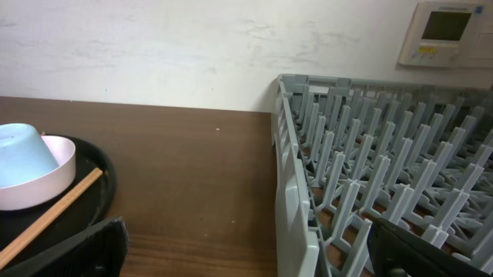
[request] From the camera's view, which side of the gripper is the light-blue cup not on, left or right?
[reply] Right
[request] Suppose the light-blue cup was the goal and the gripper had been traveling to the right as the camera sees it. Has it overshot or stopped short?
[reply] Overshot
